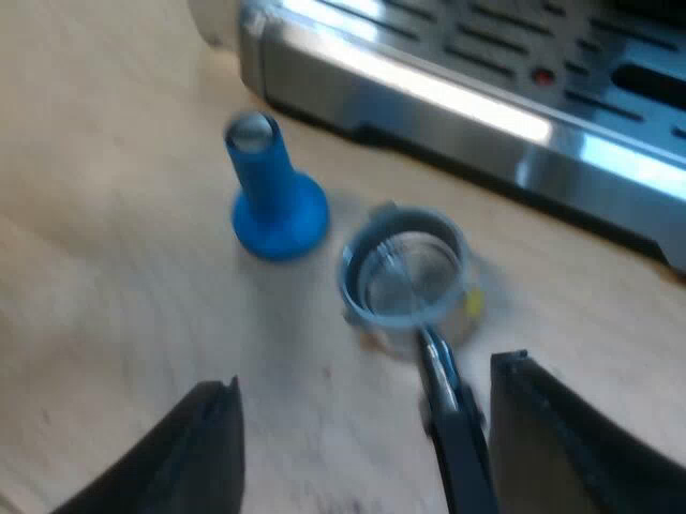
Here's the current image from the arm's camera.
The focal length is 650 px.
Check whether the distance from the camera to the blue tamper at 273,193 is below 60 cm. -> yes
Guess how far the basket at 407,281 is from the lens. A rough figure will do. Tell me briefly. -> Approximately 31 cm.
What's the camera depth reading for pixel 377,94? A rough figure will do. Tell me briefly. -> Close to 33 cm.
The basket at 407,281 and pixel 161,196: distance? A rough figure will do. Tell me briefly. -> roughly 15 cm
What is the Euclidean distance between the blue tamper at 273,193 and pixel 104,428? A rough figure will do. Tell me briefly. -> 14 cm
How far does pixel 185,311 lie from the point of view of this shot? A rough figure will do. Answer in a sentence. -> Pixel 185,311 sits about 33 cm away.
